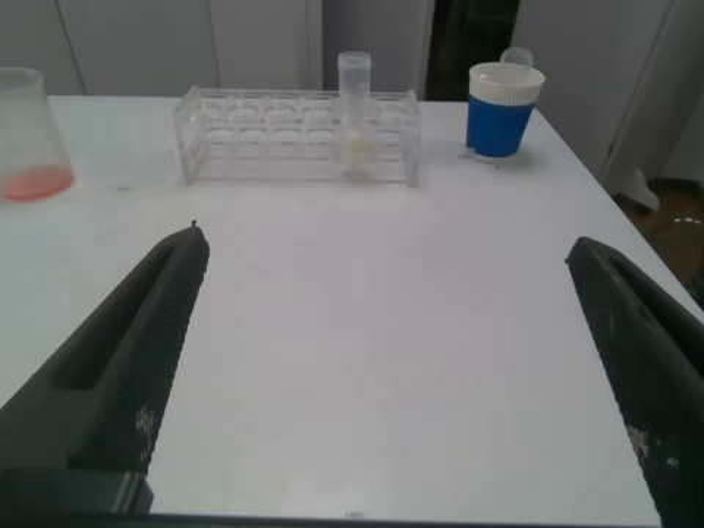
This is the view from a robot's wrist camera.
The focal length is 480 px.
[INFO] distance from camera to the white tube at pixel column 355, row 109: 46.9 centimeters
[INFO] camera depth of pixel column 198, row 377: 30.2 centimeters
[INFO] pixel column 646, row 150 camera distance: 168.8 centimeters
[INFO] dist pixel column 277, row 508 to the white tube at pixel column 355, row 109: 36.1 centimeters
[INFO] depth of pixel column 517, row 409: 28.8 centimeters
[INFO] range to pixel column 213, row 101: 49.4 centimeters
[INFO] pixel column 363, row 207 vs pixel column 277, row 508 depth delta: 21.6 centimeters
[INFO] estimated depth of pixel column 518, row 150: 55.9 centimeters
